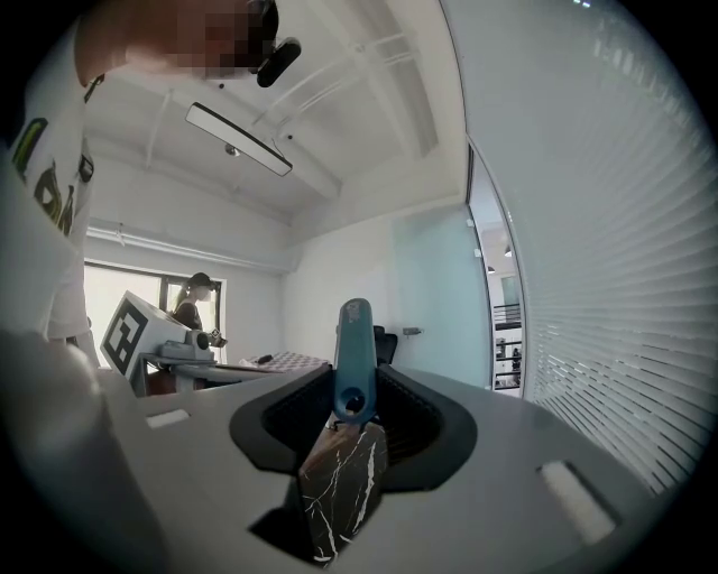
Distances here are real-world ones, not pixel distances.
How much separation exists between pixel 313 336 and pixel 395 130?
3.16 meters

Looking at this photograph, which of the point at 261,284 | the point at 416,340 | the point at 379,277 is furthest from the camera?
the point at 261,284

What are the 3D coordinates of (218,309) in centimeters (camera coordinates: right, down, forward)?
(-234.2, 43.9, 234.6)

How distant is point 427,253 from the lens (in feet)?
5.98

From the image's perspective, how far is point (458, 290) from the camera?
1.64 meters

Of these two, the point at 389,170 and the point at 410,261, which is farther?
the point at 389,170

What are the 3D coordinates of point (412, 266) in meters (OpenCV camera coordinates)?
(0.619, -0.202, 1.899)

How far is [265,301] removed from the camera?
2.84 m

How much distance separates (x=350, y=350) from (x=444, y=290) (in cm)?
183.9

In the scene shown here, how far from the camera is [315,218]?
2.91 meters

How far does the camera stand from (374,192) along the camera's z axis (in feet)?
7.85

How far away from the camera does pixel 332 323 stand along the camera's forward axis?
2377mm

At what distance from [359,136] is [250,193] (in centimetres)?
203.0

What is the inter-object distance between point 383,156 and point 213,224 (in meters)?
2.80

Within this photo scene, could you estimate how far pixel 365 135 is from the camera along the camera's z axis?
1882 mm

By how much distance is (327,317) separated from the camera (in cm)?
244.2

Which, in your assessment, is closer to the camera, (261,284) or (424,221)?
(424,221)

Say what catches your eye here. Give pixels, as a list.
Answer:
- teal utility knife (352, 359)
